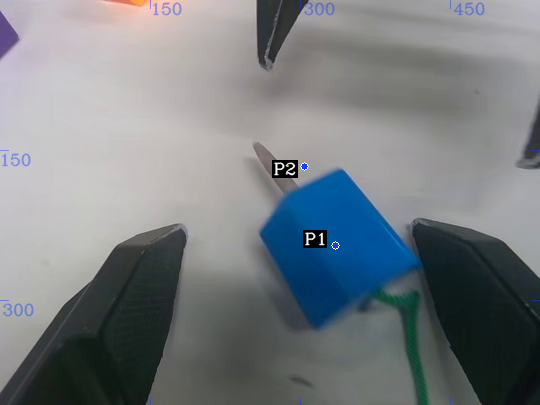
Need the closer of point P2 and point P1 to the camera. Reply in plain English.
It's point P1.
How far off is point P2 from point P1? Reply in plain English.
4.3 cm or so.
